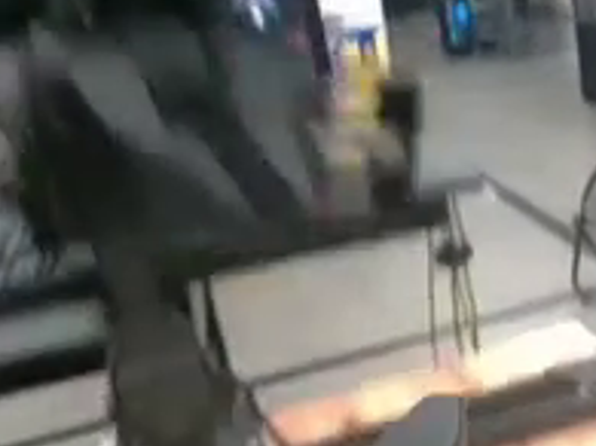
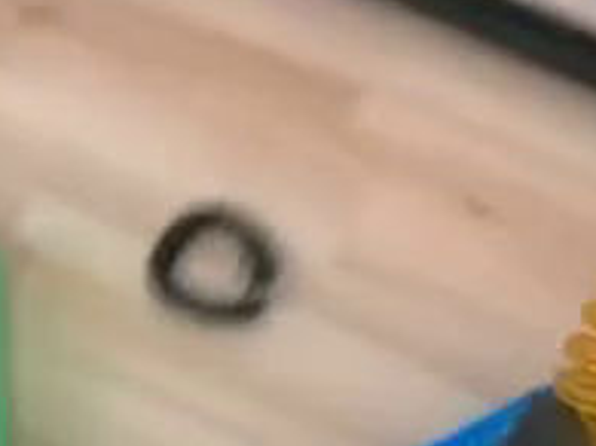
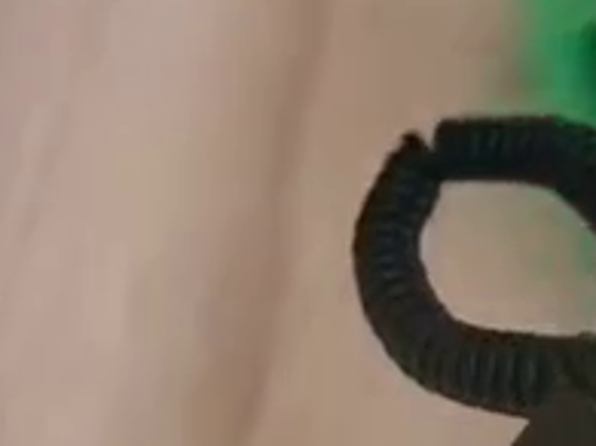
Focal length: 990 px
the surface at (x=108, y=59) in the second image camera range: 447 mm
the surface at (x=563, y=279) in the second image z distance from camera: 383 mm
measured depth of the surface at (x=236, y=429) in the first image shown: 826 mm
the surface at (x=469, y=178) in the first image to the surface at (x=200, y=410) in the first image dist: 516 mm
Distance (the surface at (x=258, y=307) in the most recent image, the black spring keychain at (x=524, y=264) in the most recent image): 94 mm
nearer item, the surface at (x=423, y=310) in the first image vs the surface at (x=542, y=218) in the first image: The surface at (x=423, y=310) in the first image
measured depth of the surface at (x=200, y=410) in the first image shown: 755 mm
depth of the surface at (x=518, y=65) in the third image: 360 mm
